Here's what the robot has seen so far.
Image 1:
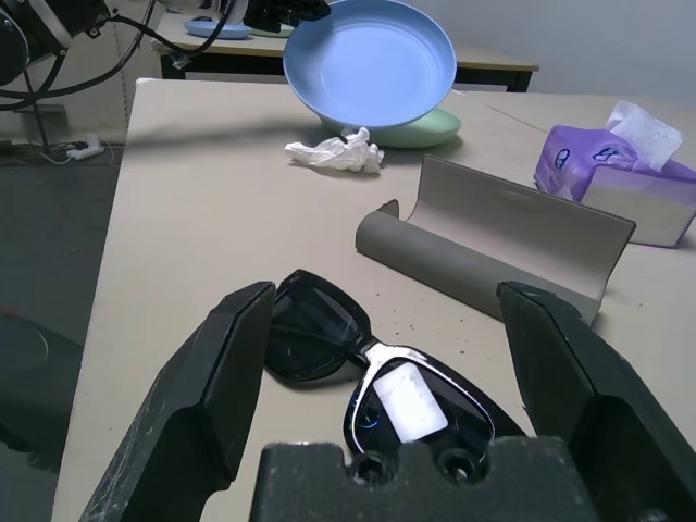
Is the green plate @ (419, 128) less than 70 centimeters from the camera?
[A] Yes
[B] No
A
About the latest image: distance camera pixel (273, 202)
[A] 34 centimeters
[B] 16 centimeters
A
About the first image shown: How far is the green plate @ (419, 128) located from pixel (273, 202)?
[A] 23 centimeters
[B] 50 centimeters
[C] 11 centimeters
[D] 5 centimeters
A
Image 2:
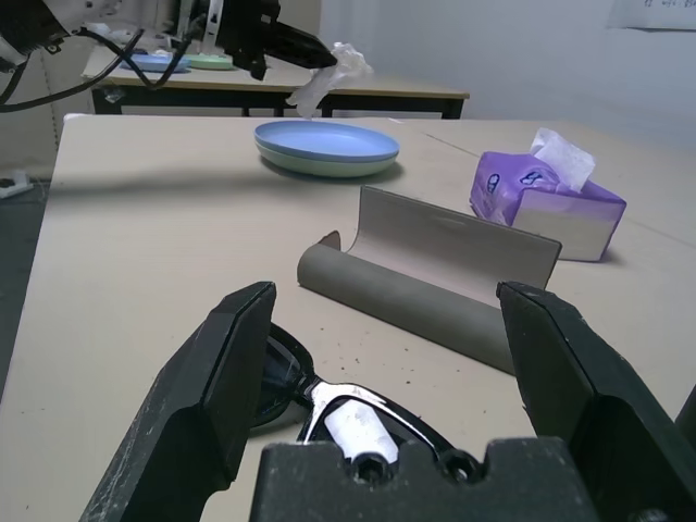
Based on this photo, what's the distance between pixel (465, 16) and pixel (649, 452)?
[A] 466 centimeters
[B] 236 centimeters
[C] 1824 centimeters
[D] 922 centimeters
B
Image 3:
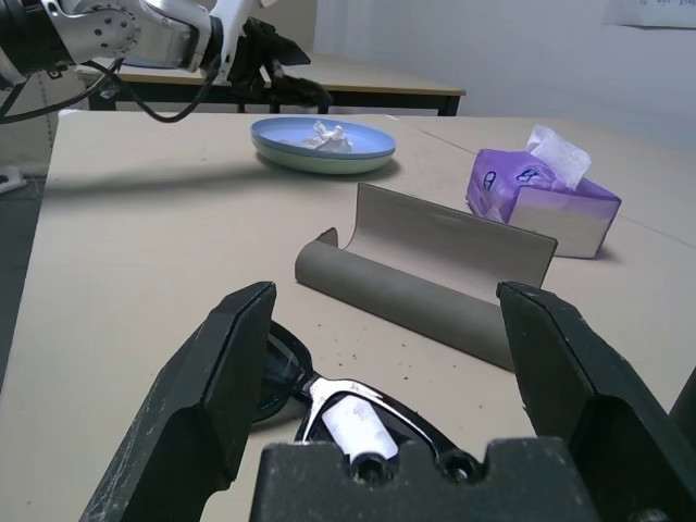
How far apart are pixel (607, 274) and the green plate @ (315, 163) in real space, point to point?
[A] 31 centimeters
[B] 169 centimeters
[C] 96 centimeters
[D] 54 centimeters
A
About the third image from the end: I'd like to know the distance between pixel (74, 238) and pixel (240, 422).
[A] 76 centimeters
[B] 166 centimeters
B
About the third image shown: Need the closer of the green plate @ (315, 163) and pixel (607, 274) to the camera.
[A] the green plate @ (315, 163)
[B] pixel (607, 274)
B
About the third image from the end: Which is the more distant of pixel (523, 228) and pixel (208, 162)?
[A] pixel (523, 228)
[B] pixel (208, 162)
B
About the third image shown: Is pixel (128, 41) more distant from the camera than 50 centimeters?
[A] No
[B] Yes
A
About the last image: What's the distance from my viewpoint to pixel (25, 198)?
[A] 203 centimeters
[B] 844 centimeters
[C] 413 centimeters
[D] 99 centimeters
A
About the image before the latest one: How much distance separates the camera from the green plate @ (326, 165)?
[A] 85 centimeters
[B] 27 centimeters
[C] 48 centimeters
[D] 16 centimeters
C
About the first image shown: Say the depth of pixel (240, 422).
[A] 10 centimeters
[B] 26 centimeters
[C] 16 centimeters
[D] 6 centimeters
A
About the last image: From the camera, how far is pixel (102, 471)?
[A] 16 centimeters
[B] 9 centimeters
A
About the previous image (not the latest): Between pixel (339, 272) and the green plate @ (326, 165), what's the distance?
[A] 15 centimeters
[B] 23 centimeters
B
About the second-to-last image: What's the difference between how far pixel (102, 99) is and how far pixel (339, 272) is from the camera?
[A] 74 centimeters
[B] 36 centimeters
A
